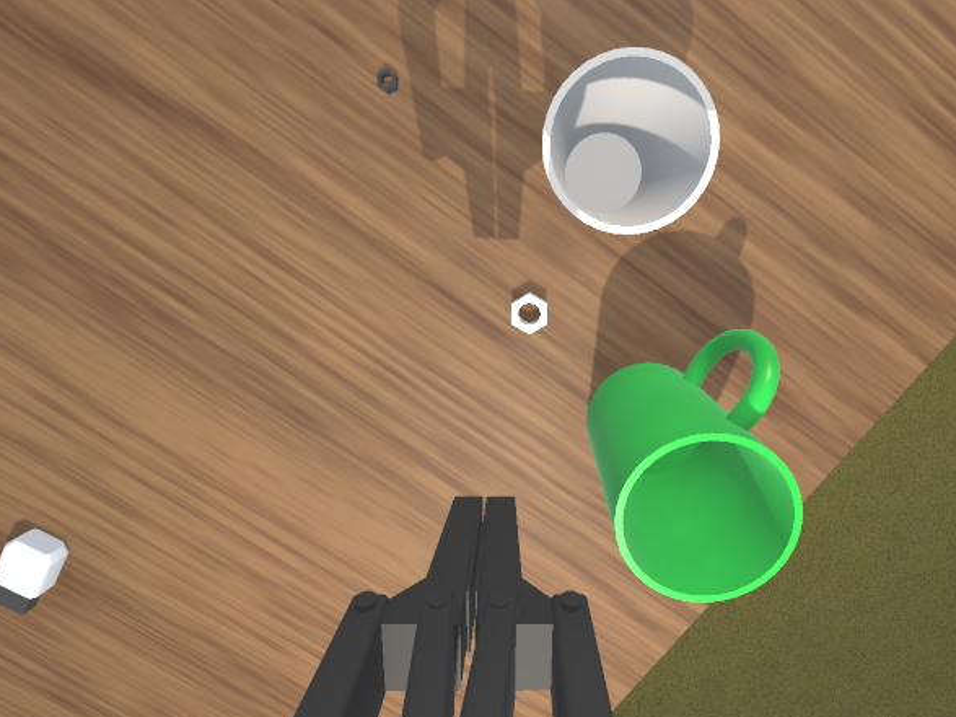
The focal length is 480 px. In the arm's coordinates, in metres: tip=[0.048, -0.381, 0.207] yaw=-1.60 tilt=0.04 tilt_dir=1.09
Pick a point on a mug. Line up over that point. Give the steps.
Mug: at (697, 491)
Where the gripper would land: (509, 390)
Gap right in the picture ≈ 0.100 m
Gap up in the picture ≈ -0.042 m
Picture right, in the arm's axes = (cos(yaw), sin(yaw)) = (cos(-1.60), sin(-1.60)) = (-0.029, -1.000)
Picture up, in the arm's axes = (-sin(yaw), cos(yaw)) = (1.000, -0.029)
Move = gap right × picture right + gap up × picture up = 0.100 × (-0.029, -1.000) + (-0.042) × (1.000, -0.029) = (-0.045, -0.099) m
Target = tip + move = (0.048, -0.381) + (-0.045, -0.099) = (0.003, -0.480) m
Length of the move = √((-0.045)² + (-0.099)²) = 0.109 m
Lined up before moving (within 0.02 m)? 0.109 ≥ 0.02, so no
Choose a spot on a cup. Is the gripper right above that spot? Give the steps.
Cup: at (631, 140)
Where the gripper would land: (509, 390)
Gap right in the picture ≈ 0.062 m
Gap up in the picture ≈ 0.137 m
Picture right, in the arm's axes = (cos(yaw), sin(yaw)) = (cos(-1.60), sin(-1.60)) = (-0.029, -1.000)
Picture up, in the arm's axes = (-sin(yaw), cos(yaw)) = (1.000, -0.029)
Move = gap right × picture right + gap up × picture up = 0.062 × (-0.029, -1.000) + 0.137 × (1.000, -0.029) = (0.135, -0.066) m
Target = tip + move = (0.048, -0.381) + (0.135, -0.066) = (0.183, -0.447) m
Length of the move = √(0.135² + (-0.066)²) = 0.150 m
Lined up (within 0.02 m)? 0.150 ≥ 0.02, so no
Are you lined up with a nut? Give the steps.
Nut: at (538, 321)
Where the gripper would land: (509, 390)
Gap right in the picture ≈ 0.016 m
Gap up in the picture ≈ 0.042 m
Picture right, in the arm's axes = (cos(yaw), sin(yaw)) = (cos(-1.60), sin(-1.60)) = (-0.029, -1.000)
Picture up, in the arm's axes = (-sin(yaw), cos(yaw)) = (1.000, -0.029)
Move = gap right × picture right + gap up × picture up = 0.016 × (-0.029, -1.000) + 0.042 × (1.000, -0.029) = (0.042, -0.017) m
Target = tip + move = (0.048, -0.381) + (0.042, -0.017) = (0.090, -0.398) m
Length of the move = √(0.042² + (-0.017)²) = 0.045 m
Lined up (within 0.02 m)? 0.045 ≥ 0.02, so no
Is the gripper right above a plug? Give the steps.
Plug: at (26, 571)
Where the gripper would land: (509, 390)
Gap right in the picture ≈ -0.291 m
Gap up in the picture ≈ -0.115 m
Picture right, in the arm's axes = (cos(yaw), sin(yaw)) = (cos(-1.60), sin(-1.60)) = (-0.029, -1.000)
Picture up, in the arm's axes = (-sin(yaw), cos(yaw)) = (1.000, -0.029)
Move = gap right × picture right + gap up × picture up = -0.291 × (-0.029, -1.000) + (-0.115) × (1.000, -0.029) = (-0.107, 0.294) m
Target = tip + move = (0.048, -0.381) + (-0.107, 0.294) = (-0.059, -0.087) m
Length of the move = √((-0.107)² + 0.294²) = 0.313 m
Lined up (within 0.02 m)? 0.313 ≥ 0.02, so no
